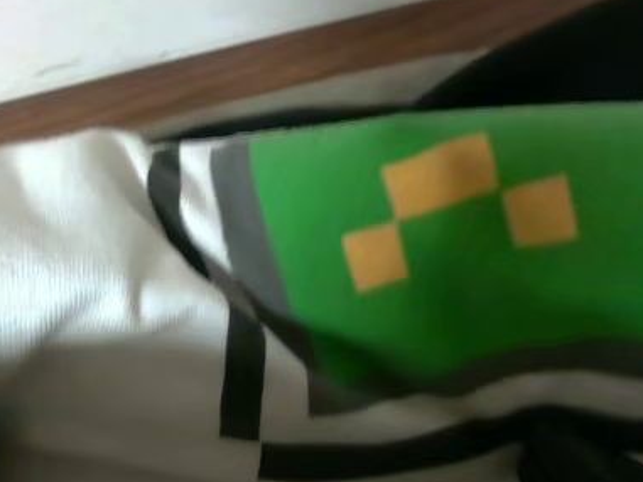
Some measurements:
1. Checking: how far is the spot at (66, 363) from my camera right now? Reply in plain English.
The spot at (66, 363) sits about 82 millimeters away.
2. The spot at (495, 280) is how far from the camera? Reply in plain English.
The depth is 80 millimeters.
3. I want to know how far the spot at (392, 329) is from the camera. Reply in plain English.
Depth: 79 millimeters.
